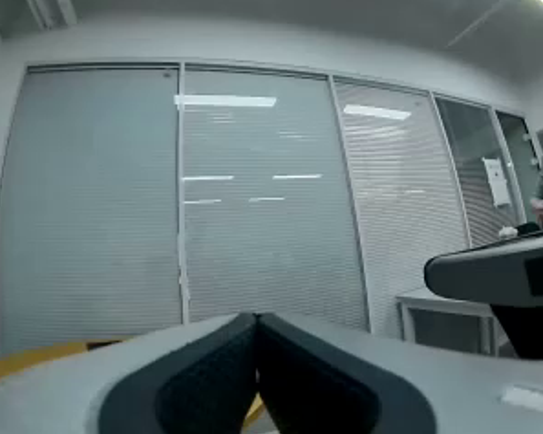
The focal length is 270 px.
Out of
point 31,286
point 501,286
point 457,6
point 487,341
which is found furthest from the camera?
point 457,6

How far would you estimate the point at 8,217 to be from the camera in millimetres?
1203

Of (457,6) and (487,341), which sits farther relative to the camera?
(457,6)

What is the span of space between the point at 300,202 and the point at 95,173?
1.248 m

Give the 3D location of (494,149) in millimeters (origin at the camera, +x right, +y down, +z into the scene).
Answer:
(2548, -698, 2605)

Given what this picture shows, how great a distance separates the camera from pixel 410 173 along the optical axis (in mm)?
2080

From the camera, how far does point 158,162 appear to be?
4.984ft

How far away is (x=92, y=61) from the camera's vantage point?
4.755 ft

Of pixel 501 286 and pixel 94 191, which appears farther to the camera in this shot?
pixel 94 191

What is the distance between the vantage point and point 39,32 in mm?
1360

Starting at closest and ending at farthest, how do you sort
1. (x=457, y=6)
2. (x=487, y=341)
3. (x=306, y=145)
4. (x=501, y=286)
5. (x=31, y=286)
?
(x=501, y=286)
(x=31, y=286)
(x=306, y=145)
(x=487, y=341)
(x=457, y=6)

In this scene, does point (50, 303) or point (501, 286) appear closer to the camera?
point (501, 286)

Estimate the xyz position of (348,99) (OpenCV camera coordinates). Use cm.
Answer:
(61.8, -91.7, 202.0)

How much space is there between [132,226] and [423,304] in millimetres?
1776

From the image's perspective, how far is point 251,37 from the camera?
185.7cm

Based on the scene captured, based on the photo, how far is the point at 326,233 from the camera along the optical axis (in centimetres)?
175.0

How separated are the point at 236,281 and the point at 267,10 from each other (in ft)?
7.113

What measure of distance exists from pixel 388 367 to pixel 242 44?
2.213 metres

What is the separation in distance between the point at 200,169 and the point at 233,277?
65.6cm

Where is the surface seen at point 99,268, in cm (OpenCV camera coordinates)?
(-91.6, 29.5, 133.5)

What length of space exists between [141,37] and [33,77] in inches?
32.01

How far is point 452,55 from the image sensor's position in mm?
2695

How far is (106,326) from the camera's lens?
1.297 m
